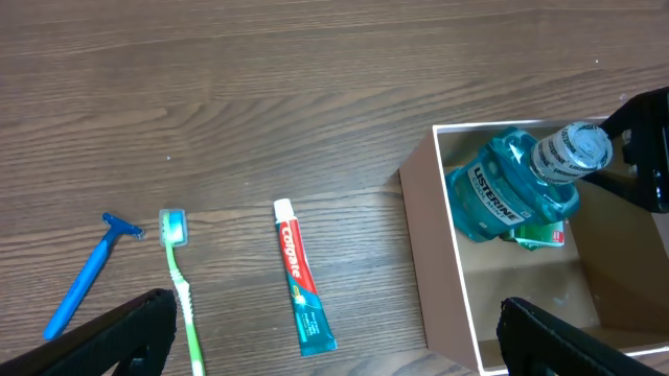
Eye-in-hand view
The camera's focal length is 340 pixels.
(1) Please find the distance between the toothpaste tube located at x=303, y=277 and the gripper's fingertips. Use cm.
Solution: 22.2 centimetres
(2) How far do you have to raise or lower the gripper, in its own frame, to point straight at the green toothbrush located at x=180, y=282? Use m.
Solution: Down by 0.143 metres
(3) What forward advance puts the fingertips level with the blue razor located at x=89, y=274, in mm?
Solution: 166 millimetres
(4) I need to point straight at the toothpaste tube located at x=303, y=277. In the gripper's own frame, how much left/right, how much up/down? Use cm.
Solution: Left by 2.9 centimetres, then down by 13.7 centimetres
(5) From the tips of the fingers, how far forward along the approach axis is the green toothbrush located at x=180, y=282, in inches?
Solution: 6.7 inches
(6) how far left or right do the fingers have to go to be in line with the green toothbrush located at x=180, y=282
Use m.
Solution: Left by 0.143 metres
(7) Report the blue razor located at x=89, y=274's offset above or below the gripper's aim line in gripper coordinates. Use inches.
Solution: Down by 5.1 inches
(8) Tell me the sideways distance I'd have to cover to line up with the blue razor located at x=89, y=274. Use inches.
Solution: Left by 8.7 inches
